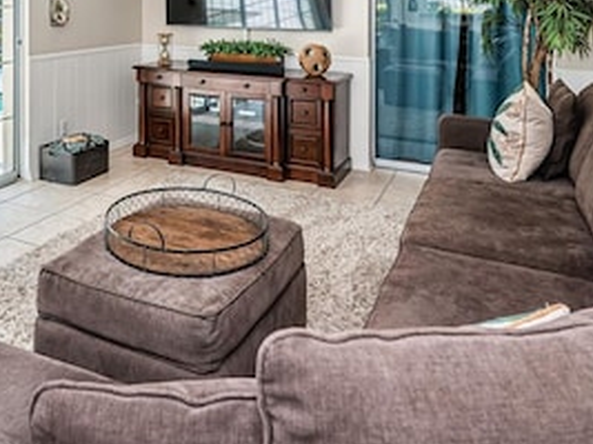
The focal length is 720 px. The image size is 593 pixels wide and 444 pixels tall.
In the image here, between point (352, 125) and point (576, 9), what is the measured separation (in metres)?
1.84

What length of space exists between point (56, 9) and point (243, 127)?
66.8 inches

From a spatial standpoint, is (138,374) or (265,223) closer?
(138,374)

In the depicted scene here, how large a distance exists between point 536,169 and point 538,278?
138cm

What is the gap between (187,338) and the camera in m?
1.99

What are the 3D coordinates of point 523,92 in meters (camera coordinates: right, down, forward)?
(1.06, -0.63, 3.63)

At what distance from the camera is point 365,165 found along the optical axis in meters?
5.86

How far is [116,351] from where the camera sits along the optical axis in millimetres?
2092

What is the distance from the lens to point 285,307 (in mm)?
2529

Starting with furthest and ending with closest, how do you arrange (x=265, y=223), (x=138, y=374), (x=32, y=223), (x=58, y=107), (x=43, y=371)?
(x=58, y=107)
(x=32, y=223)
(x=265, y=223)
(x=138, y=374)
(x=43, y=371)

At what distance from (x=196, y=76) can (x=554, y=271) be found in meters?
3.69

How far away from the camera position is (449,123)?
171 inches

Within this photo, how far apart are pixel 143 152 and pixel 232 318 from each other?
13.4ft

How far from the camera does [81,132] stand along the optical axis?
5.55 m

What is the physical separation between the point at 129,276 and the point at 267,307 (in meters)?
0.45

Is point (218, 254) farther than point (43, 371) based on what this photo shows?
Yes

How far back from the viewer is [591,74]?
5315 millimetres

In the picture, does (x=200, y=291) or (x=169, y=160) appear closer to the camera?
(x=200, y=291)

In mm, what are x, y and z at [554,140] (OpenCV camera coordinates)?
(1182, -399, 3632)

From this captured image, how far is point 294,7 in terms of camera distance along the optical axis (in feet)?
18.6

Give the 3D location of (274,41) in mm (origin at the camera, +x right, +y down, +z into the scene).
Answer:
(-191, -1500, 5882)

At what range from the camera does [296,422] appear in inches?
29.5

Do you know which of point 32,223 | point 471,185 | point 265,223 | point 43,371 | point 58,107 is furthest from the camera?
point 58,107
